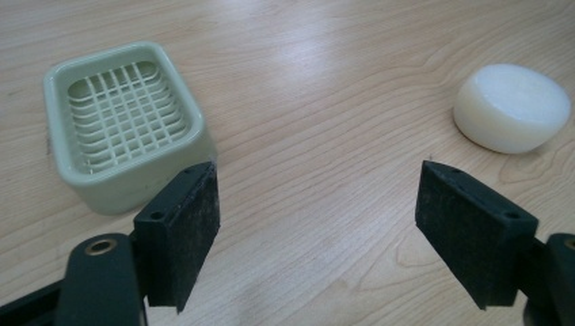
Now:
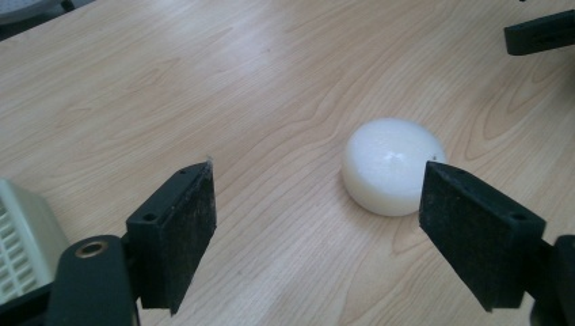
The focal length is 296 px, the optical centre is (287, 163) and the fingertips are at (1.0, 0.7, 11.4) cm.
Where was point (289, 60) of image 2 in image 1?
[400, 20]
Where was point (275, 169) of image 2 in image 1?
[386, 97]
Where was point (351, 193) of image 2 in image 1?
[461, 127]
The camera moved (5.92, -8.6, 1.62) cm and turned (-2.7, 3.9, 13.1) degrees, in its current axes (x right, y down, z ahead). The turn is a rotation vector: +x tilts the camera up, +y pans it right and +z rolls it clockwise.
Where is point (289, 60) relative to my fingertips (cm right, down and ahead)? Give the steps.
Same point in image 1: (400, 20)
Lens distortion: small
Corrected for the turn = (400, 20) rotated by (2.7, -3.9, -13.1) degrees = (343, -14)
Disparity in y = -14 - 60 = -74 px
Pixels from centre = -14 - 163 = -177 px
Depth = (focal length × move down - pixels from centre × move ahead) / disparity = (296 × (-8.6) - (-177) × 1.62) / (-74) = (-2545.6 - (-286.74)) / (-74) = -2258.86 / (-74) = 30.5 cm
Right of the camera = (x - centre x) × depth / focal length = (289 - 287) × 30.5 / 296 = 0.2 cm
Down from the camera = (y - centre y) × depth / focal length = (60 - 163) × 30.5 / 296 = -10.6 cm
From the fingertips = (right, down, depth) - fingertips = (0.2, -10.6, 30.5) - (1.0, 0.7, 11.4) = (-0.8, -11.3, 19.1) cm
Between the fingers? no
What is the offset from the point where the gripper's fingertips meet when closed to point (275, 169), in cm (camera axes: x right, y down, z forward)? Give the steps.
Same point in image 1: (386, 97)
Lens distortion: small
Corrected for the turn = (386, 97) rotated by (2.7, -3.9, -13.1) degrees = (347, 65)
Disparity in y = 65 - 169 = -104 px
Pixels from centre = 65 - 163 = -98 px
Depth = (focal length × move down - pixels from centre × move ahead) / disparity = (296 × (-8.6) - (-98) × 1.62) / (-104) = (-2545.6 - (-158.76)) / (-104) = -2386.84 / (-104) = 23.0 cm
Right of the camera = (x - centre x) × depth / focal length = (275 - 287) × 23.0 / 296 = -0.9 cm
Down from the camera = (y - centre y) × depth / focal length = (169 - 163) × 23.0 / 296 = 0.5 cm
From the fingertips = (right, down, depth) - fingertips = (-0.9, 0.5, 23.0) - (1.0, 0.7, 11.4) = (-1.9, -0.2, 11.6) cm
Between the fingers? no
